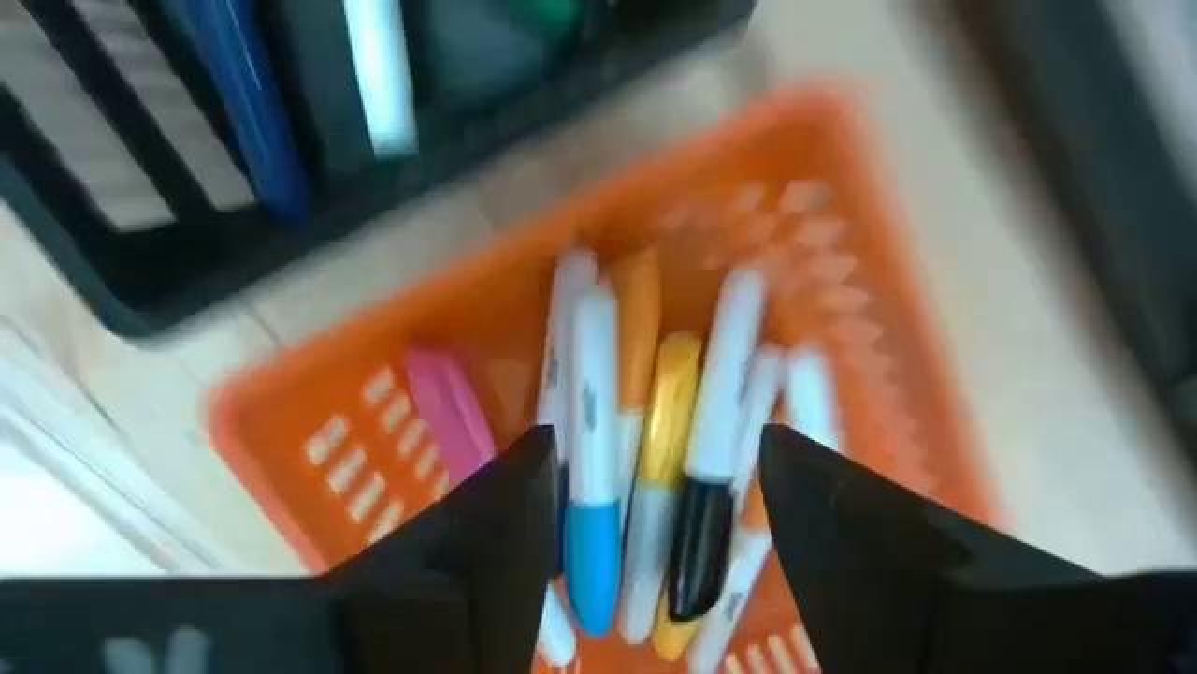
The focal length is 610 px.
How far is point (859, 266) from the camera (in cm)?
10.6
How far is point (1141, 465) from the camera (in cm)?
17.3
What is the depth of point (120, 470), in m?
0.154
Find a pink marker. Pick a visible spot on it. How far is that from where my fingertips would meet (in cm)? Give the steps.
Where the fingertips would meet: pixel (659, 442), depth ≈ 10.9 cm
Pink marker: pixel (446, 412), depth ≈ 14.4 cm
Forward = object depth - fingertip depth = 14.4 - 10.9 = 3.5 cm
Right of the fingertips ≈ -4.7 cm
Down from the fingertips ≈ -0.1 cm
Straight-line distance = √(forward² + right² + down²) = √(3.5² + (-4.7)² + (-0.1)²) = 5.9 cm
